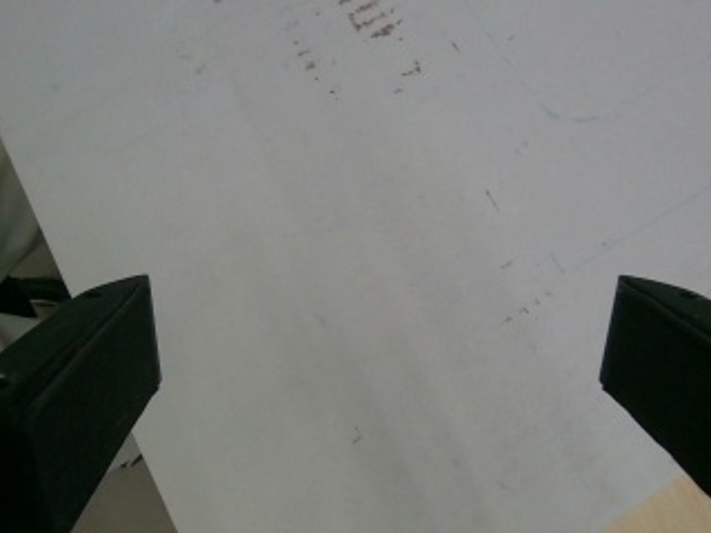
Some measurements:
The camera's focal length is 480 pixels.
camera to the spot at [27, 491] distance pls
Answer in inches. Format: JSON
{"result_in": 2.3}
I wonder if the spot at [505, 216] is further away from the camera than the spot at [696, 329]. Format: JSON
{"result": true}
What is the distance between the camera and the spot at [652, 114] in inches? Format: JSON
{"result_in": 12.5}
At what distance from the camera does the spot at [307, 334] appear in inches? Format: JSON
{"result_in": 10.3}
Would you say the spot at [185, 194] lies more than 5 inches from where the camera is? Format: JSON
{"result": true}
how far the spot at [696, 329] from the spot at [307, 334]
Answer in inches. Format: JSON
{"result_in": 8.1}
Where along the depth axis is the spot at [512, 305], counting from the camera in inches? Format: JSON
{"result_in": 11.0}
